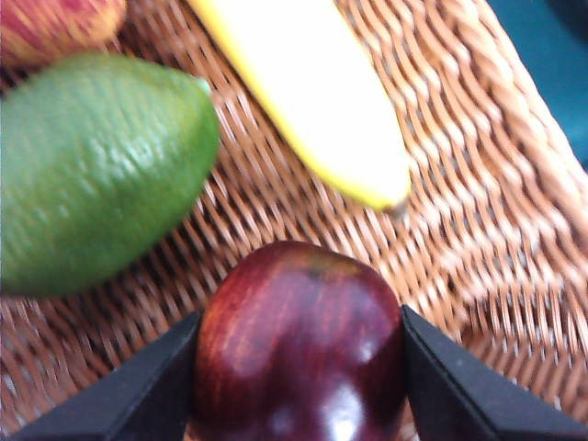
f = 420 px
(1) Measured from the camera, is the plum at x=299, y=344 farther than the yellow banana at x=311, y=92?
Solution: No.
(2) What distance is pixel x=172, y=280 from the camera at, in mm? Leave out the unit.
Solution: 159
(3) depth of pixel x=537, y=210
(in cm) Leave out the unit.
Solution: 13.6
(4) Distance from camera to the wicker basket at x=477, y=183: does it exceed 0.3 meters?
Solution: No.
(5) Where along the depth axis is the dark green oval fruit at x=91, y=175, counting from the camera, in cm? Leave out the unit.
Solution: 10.8
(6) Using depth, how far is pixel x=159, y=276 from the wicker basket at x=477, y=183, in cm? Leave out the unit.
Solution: 12.1
